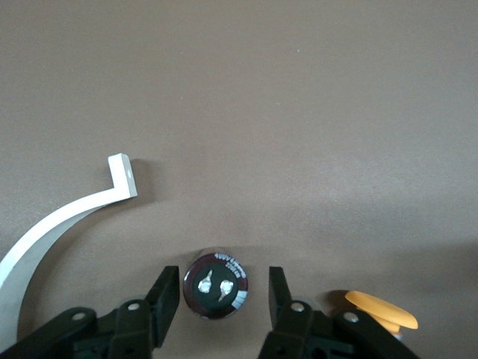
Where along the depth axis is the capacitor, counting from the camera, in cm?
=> 13.3cm.
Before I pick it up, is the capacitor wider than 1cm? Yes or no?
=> Yes
